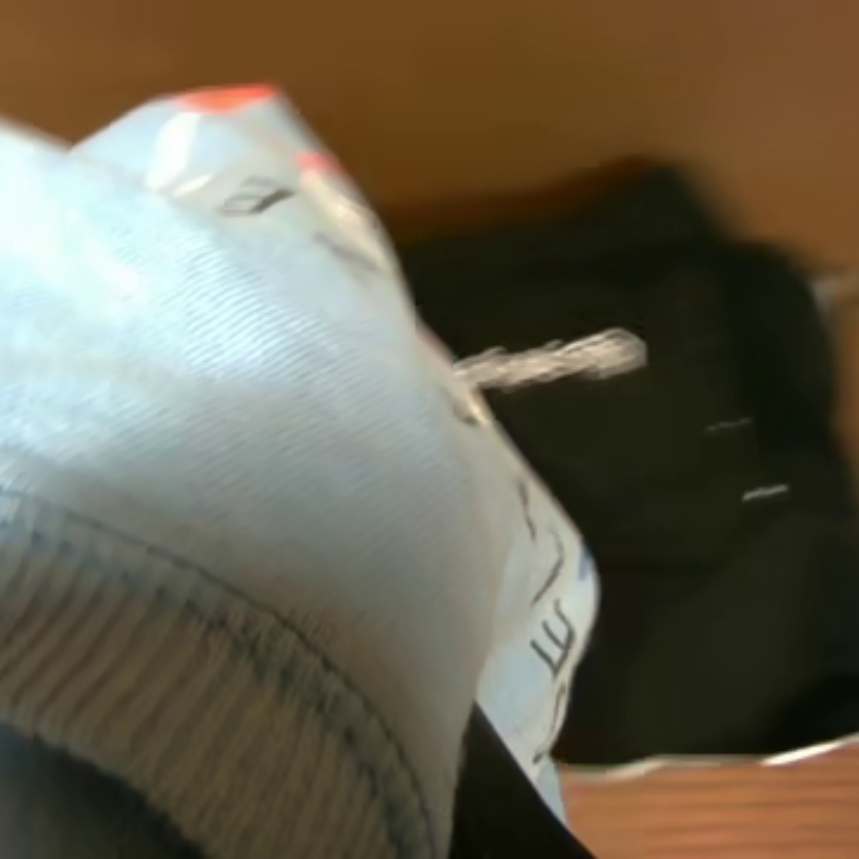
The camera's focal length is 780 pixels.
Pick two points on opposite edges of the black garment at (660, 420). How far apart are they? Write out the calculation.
Actual size ≈ 29.4 cm
Edge pixels: (583, 176), (765, 752)
Size in the image = √((765 - 583)² + (752 - 176)²) = 604 px
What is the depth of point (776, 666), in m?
0.302
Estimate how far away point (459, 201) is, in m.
0.443
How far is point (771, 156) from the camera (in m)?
0.393
